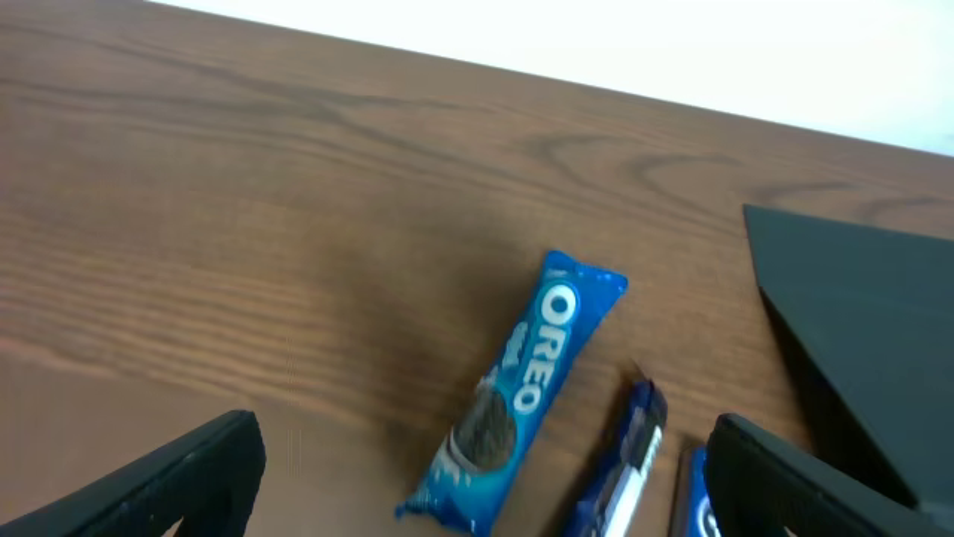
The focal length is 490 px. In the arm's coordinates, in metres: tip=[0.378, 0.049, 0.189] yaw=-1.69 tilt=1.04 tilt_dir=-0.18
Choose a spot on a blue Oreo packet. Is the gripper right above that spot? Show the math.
Blue Oreo packet: pixel (462, 491)
Spot straight below the gripper: (439, 526)
Error right in the image ~ 0.010 m
Error up in the image ~ 0.014 m
Image right, in the arm's axes = (cos(yaw), sin(yaw)) = (cos(-1.69), sin(-1.69)) = (-0.119, -0.993)
Image up, in the arm's axes = (-sin(yaw), cos(yaw)) = (0.993, -0.119)
Move = error right * image right + error up * image up = 0.010 * (-0.119, -0.993) + 0.014 * (0.993, -0.119) = (0.013, -0.012) m
Goal = tip + move = (0.378, 0.049) + (0.013, -0.012) = (0.391, 0.037) m
Distance to move = sqrt(0.013**2 + (-0.012)**2) = 0.018 m
Lined up (within 0.02 m)? 0.018 < 0.02, so yes
